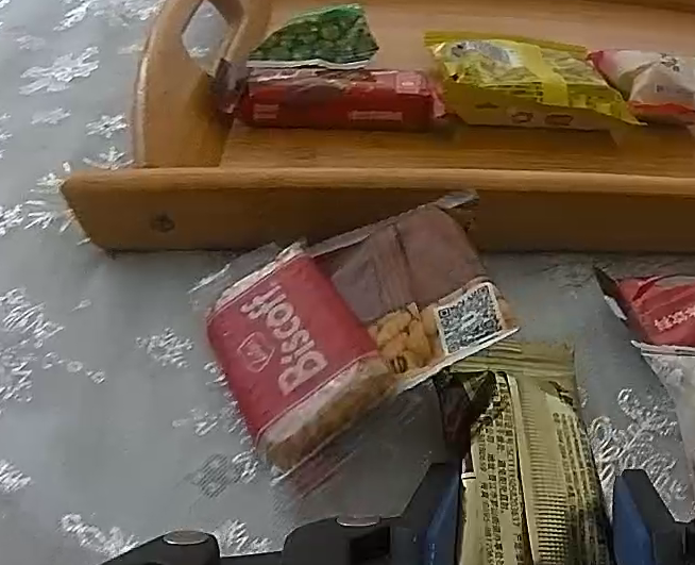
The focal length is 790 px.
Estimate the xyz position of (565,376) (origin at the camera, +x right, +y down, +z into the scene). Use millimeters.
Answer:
(48, 21, 169)

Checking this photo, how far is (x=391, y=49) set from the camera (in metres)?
0.35

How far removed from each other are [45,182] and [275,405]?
0.15m

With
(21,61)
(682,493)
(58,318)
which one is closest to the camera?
(682,493)

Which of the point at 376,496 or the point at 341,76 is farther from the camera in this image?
the point at 341,76

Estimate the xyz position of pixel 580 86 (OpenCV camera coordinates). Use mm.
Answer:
(86, -75, 284)

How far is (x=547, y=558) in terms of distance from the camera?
0.441 feet

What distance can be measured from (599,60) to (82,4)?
10.93 inches

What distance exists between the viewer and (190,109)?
27.3 centimetres

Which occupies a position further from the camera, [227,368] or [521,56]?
[521,56]

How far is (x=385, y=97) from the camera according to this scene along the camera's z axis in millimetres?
281

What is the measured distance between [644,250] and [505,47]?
0.404ft

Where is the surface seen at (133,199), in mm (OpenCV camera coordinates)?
(-64, -24, 230)

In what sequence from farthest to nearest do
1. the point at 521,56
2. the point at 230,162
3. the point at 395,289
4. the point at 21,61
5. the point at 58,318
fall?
the point at 21,61, the point at 521,56, the point at 230,162, the point at 58,318, the point at 395,289

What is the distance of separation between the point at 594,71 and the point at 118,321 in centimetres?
20.9

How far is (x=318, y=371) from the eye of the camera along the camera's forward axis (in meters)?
0.17

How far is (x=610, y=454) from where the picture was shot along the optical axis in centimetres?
17.3

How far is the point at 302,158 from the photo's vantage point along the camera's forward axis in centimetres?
27.5

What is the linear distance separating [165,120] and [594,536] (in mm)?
190

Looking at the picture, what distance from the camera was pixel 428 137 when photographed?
284 mm

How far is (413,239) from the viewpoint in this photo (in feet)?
0.66

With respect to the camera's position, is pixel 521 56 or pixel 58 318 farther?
pixel 521 56

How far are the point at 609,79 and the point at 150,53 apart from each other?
0.589 ft
